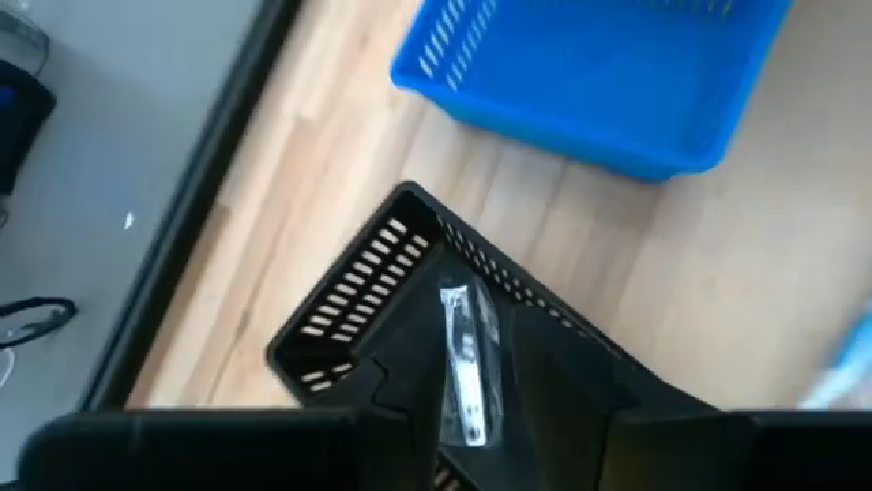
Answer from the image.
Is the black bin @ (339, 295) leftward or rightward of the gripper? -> Left
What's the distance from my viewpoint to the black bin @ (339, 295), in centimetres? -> 22.1 centimetres
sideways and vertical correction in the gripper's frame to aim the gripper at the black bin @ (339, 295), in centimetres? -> Left by 6.0 centimetres, then down by 4.2 centimetres
